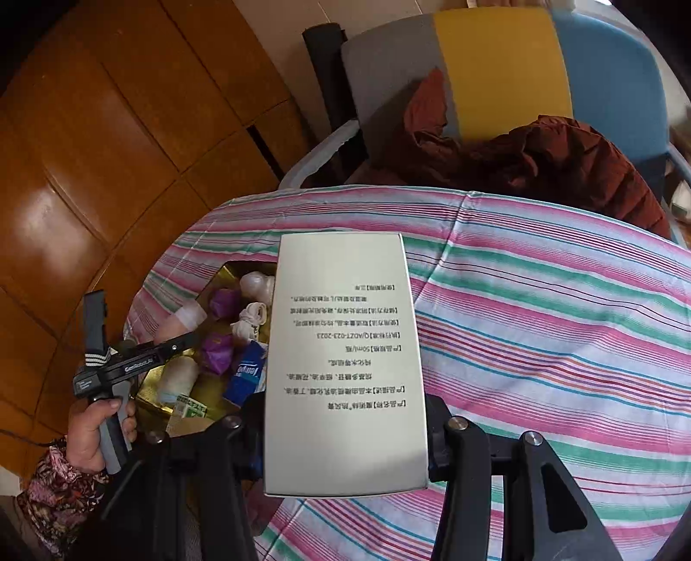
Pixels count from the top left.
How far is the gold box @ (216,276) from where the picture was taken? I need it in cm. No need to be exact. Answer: 38 cm
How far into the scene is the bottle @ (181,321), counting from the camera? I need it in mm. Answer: 284 mm
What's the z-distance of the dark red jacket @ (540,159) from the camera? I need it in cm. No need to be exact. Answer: 34 cm
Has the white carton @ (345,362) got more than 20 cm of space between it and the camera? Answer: no
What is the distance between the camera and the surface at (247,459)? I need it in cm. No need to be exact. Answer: 6 cm
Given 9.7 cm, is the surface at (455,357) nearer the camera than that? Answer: no
